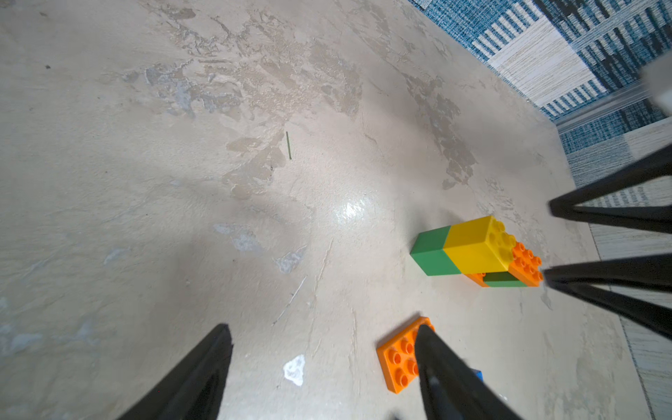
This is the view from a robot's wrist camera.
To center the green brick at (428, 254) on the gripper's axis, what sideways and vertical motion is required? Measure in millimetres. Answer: Right: 101 mm; down: 58 mm
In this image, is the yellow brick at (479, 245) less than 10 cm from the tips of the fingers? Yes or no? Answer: No
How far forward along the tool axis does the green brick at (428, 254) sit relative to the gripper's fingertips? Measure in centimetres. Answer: About 12.3 cm
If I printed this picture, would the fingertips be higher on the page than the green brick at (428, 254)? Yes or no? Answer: No
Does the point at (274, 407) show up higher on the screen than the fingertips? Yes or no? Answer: No
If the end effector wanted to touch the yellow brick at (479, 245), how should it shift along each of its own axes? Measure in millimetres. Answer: Right: 127 mm; down: 27 mm; forward: 95 mm
